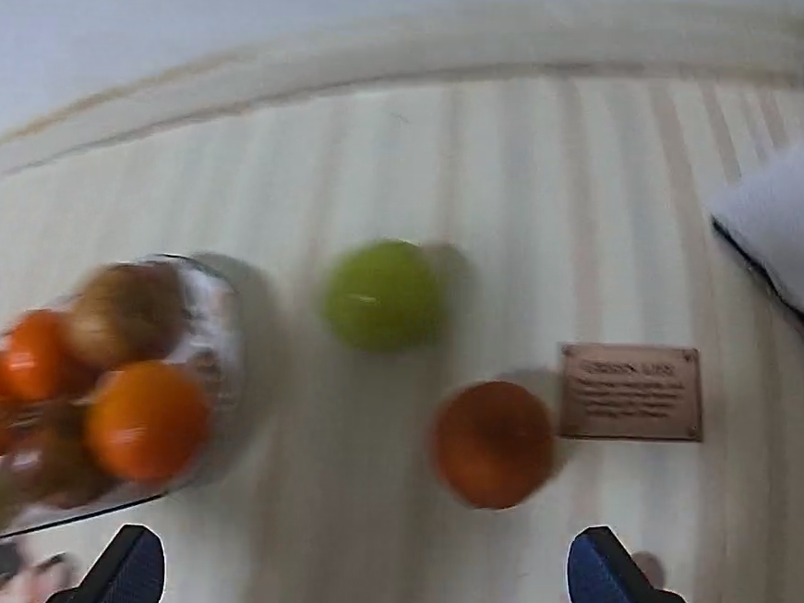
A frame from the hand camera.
(1) To push the brown plaque off the nearer of the photo's left and right edges, which side of it do I poke, right or left?
Solution: left
(2) Sweeping the gripper from the image's right edge toward its left edge, which object does it meet first, the brown plaque or the green fruit @ (385, 303)?
Solution: the brown plaque
